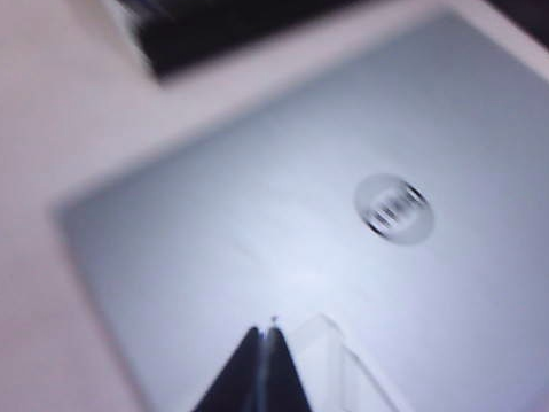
- distance, fingertips to the lid at (456, 161): 24.3 cm.
